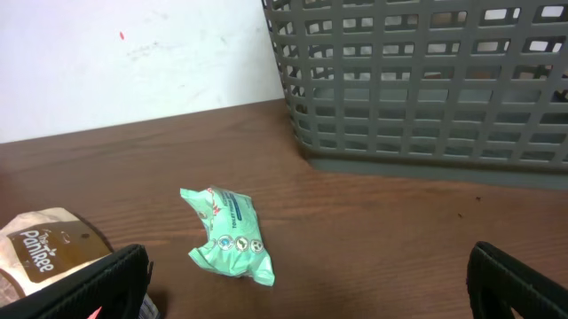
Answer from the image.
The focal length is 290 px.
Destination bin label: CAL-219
<question>Give me the range from the camera to the small mint-green packet at x=229, y=234.</question>
<answer>Approx. 10.4 in</answer>
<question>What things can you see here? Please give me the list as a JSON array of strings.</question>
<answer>["small packet", "snack bag", "plastic basket", "wooden table", "black gripper fingers"]</answer>
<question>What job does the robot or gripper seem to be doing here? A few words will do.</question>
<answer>Probably picking up packets, perhaps for the basket</answer>
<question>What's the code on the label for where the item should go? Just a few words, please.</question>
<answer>CAL-219</answer>
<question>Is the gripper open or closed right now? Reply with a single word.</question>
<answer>Open</answer>
